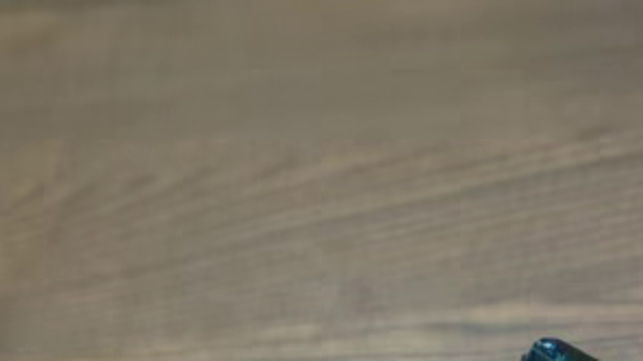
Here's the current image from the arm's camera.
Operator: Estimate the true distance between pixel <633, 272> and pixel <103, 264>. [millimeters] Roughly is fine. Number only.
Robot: 246
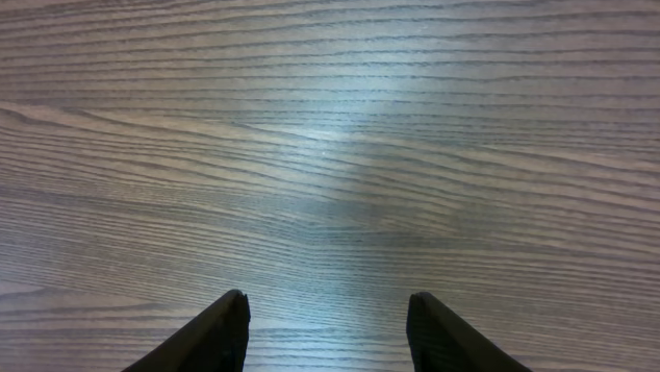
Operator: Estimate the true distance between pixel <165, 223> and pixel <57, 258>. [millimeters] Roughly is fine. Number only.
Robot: 112
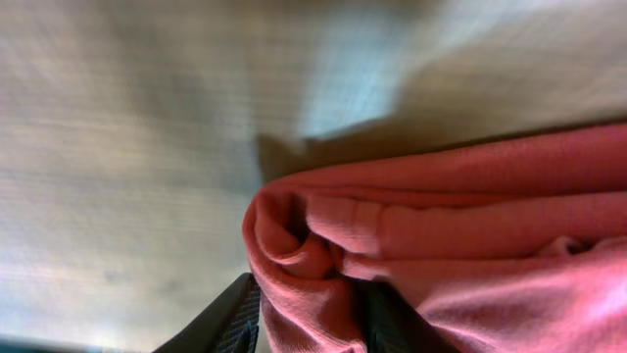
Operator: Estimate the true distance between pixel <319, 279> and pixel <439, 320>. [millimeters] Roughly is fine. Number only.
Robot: 37
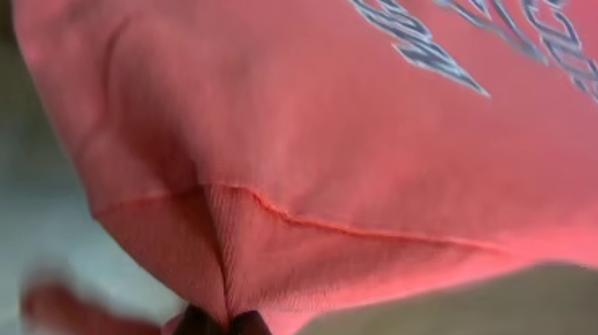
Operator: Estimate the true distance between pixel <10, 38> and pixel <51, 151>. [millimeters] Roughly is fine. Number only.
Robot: 71
